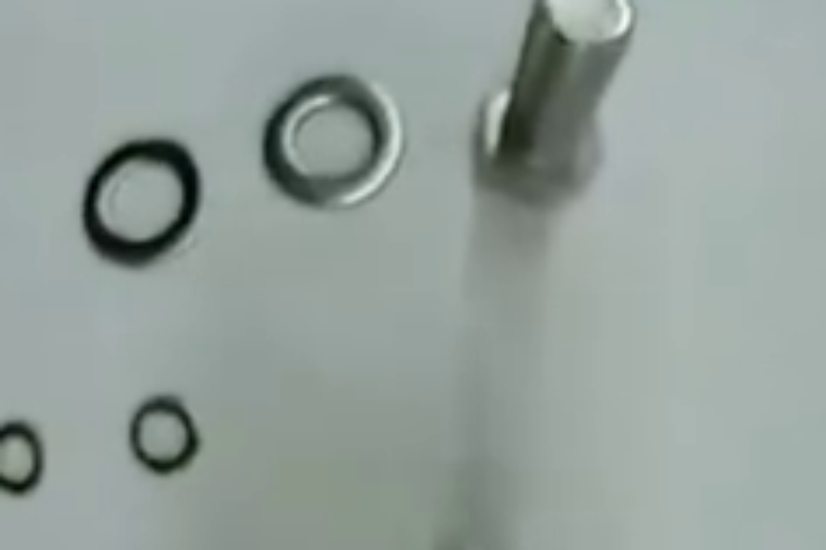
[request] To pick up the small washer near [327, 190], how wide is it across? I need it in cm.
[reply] 3.7cm
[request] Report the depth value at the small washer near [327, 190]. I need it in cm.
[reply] 18.0cm
